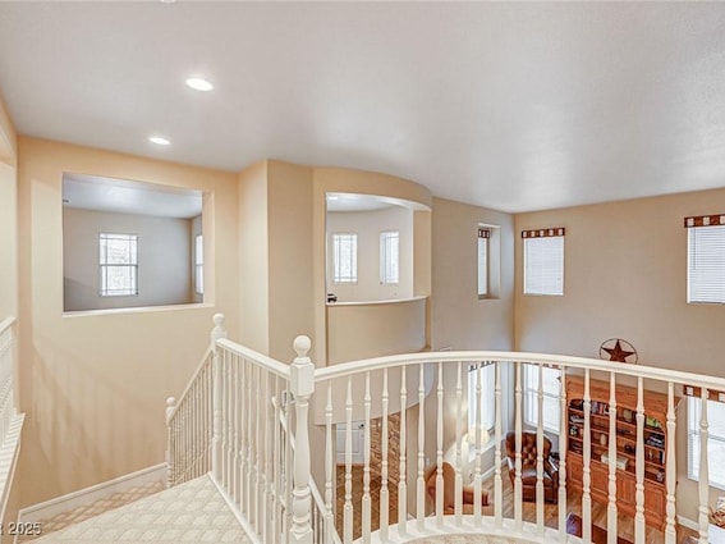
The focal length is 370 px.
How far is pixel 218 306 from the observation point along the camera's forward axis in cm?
427

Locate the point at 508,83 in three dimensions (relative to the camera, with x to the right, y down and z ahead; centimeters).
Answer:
(91, -117, 224)

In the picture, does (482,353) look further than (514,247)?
No

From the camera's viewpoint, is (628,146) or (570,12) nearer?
(570,12)

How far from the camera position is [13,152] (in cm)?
300

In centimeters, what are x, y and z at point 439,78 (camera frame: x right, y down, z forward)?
(47, -117, 220)

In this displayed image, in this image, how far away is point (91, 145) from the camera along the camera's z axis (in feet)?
11.4

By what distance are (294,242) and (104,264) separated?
5.68 metres

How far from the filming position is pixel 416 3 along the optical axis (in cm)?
159

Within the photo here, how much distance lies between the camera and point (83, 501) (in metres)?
3.52

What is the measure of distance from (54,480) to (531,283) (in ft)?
24.3

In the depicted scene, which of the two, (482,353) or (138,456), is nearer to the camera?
(482,353)

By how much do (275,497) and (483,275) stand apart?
6.19 metres

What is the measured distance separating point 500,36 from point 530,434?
683cm

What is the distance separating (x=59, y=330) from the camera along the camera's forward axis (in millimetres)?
3427

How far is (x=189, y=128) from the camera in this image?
3062 mm

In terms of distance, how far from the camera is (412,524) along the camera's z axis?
2056 mm

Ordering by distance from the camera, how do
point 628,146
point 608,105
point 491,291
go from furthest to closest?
point 491,291
point 628,146
point 608,105

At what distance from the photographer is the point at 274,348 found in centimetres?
384

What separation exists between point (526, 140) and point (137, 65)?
2934 millimetres

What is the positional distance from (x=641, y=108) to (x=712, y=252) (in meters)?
4.03

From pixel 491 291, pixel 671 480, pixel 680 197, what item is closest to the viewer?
pixel 671 480

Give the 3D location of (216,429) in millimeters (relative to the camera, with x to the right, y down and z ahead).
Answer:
(-942, 1021, 2428)
